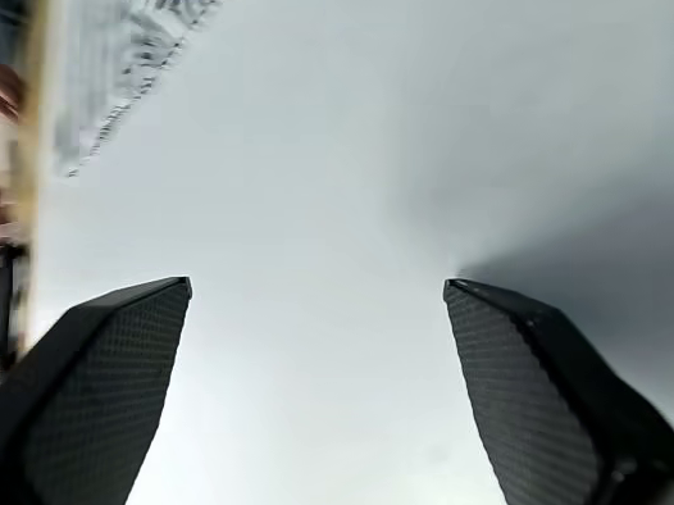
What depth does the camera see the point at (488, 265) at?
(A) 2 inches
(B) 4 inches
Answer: (B)
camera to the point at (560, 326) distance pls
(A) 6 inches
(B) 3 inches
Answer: (B)
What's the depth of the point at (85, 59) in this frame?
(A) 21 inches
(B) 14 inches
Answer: (B)
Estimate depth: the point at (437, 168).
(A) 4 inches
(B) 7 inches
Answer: (A)
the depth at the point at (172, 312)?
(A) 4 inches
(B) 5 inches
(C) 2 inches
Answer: (A)
